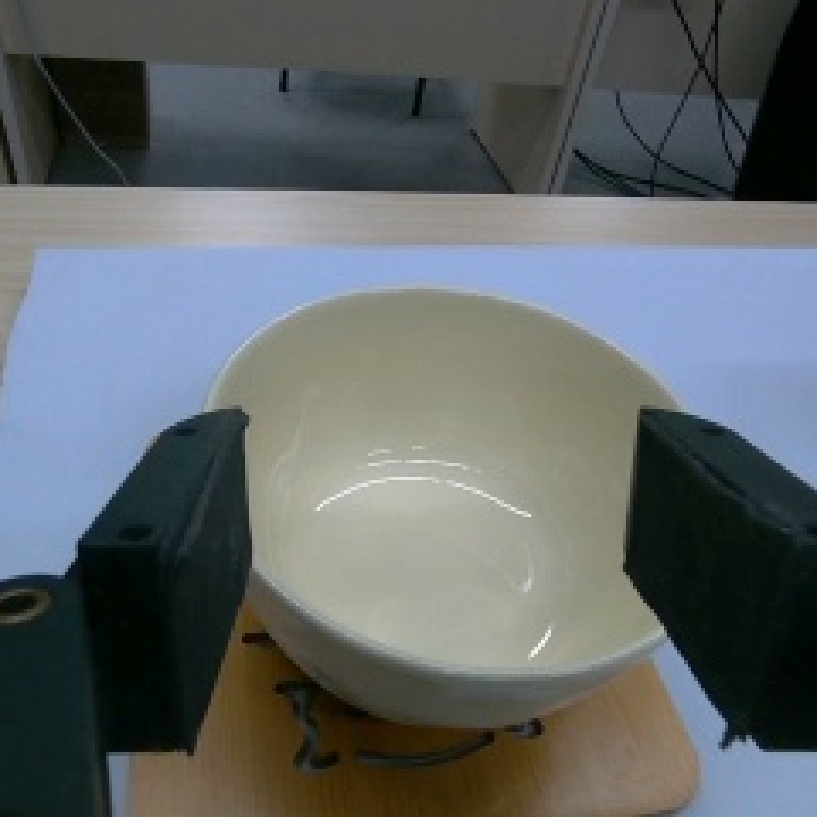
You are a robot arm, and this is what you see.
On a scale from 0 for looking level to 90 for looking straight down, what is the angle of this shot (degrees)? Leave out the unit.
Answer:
42
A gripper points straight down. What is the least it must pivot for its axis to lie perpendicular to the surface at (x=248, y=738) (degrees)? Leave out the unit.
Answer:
1
